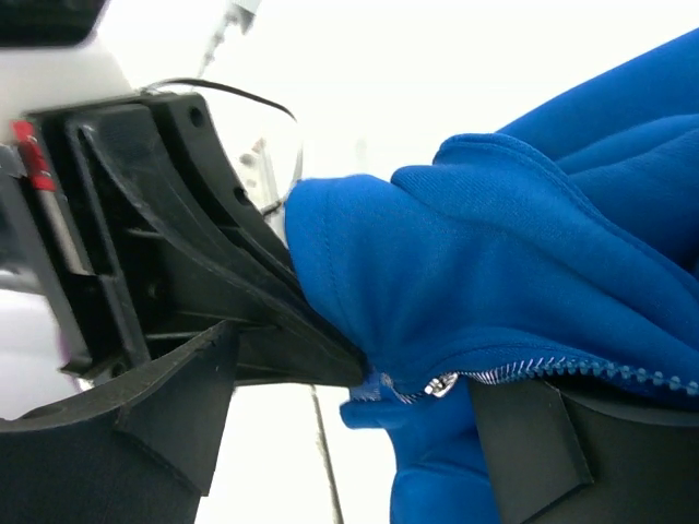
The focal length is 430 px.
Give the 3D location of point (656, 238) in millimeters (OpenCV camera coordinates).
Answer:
(73, -6, 103)

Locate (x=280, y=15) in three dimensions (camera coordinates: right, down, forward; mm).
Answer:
(-75, -249, 426)

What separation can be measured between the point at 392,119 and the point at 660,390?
221 mm

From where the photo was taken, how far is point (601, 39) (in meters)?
0.173

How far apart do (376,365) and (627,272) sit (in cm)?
7.3

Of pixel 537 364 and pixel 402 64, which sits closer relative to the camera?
pixel 537 364

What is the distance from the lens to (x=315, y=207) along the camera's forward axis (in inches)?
4.73

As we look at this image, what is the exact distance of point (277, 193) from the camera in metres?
0.365

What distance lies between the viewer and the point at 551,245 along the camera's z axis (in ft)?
0.307

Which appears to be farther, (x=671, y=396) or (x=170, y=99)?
(x=170, y=99)

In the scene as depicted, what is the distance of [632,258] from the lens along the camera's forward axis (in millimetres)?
89

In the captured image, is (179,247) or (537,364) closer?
(537,364)

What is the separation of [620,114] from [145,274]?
0.160 m

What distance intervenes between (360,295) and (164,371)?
0.053 m

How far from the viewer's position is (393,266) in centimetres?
11.5

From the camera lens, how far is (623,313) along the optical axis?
87 millimetres

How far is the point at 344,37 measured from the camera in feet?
1.072
